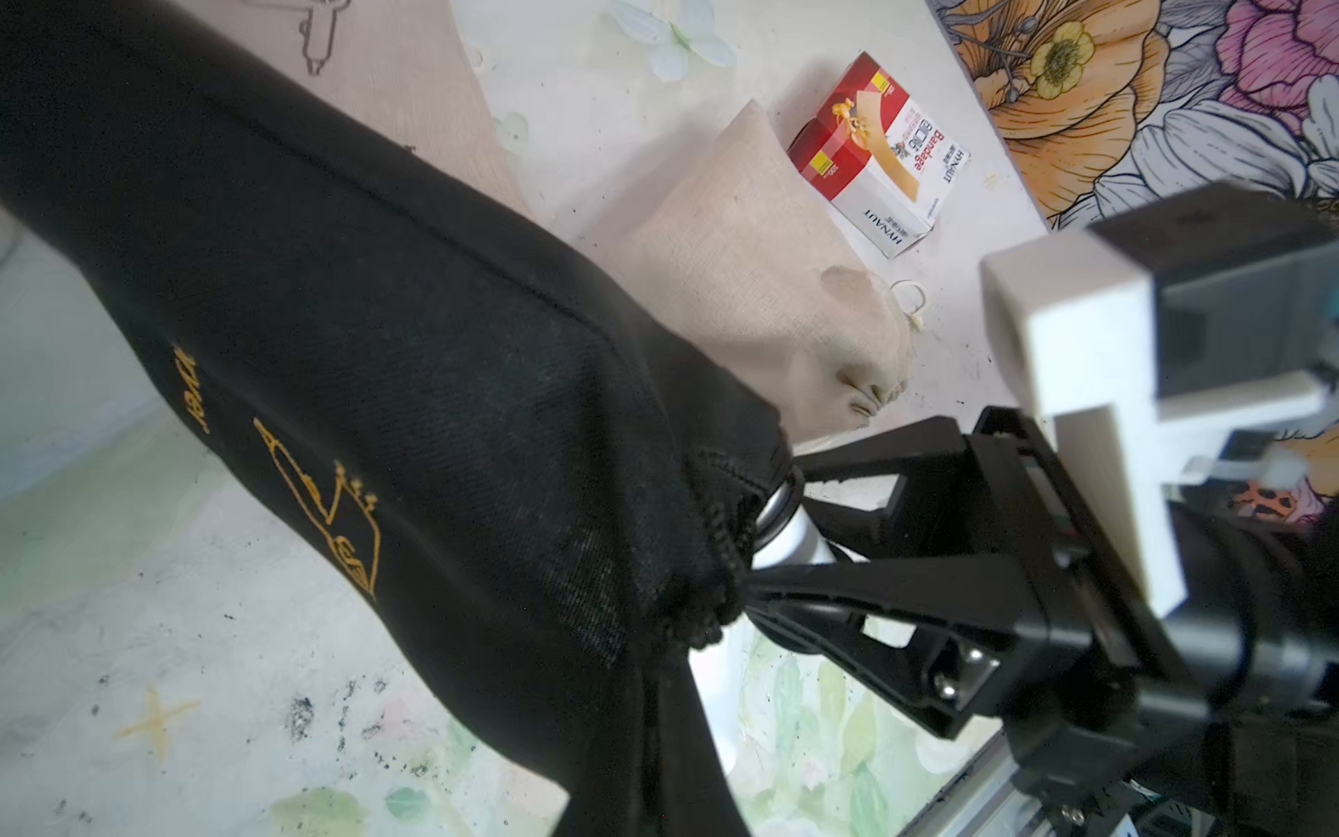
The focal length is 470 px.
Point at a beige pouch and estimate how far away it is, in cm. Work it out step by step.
Pixel: (741, 266)
Opposite edges: (677, 184), (899, 393)
Size in the image = √((899 - 677)² + (393 - 184)²) = 305 px
Real size ≈ 19.0 cm
Depth = focal length × real size / size in the image = 470 × 19.0 / 305 = 29.3 cm
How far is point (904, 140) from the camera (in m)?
0.412
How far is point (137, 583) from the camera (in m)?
0.231
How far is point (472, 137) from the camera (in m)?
0.287
